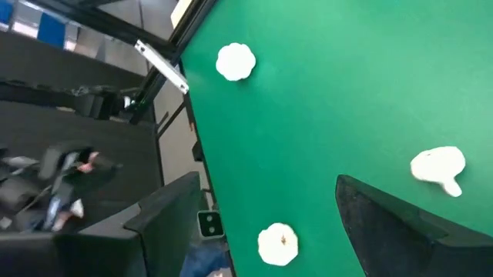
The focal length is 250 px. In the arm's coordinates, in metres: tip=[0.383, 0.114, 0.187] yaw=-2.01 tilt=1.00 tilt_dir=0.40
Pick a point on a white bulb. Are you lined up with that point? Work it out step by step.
White bulb: pixel (278, 238)
Where the gripper would land if lowered straight down: (412, 192)
Offset right in the picture: about -0.126 m
Offset up in the picture: about -0.048 m
Picture right, in the arm's axes = (cos(yaw), sin(yaw)) = (cos(-2.01), sin(-2.01)) = (-0.425, -0.905)
Picture up, in the arm's axes = (-sin(yaw), cos(yaw)) = (0.905, -0.425)
Move = offset right * picture right + offset up * picture up = -0.126 * (-0.425, -0.905) + (-0.048) * (0.905, -0.425) = (0.010, 0.134) m
New position = tip + move = (0.383, 0.114) + (0.010, 0.134) = (0.393, 0.248) m
Distance to move = sqrt(0.010^2 + 0.134^2) = 0.134 m
Lined up (within 0.02 m)? 0.134 >= 0.02, so no
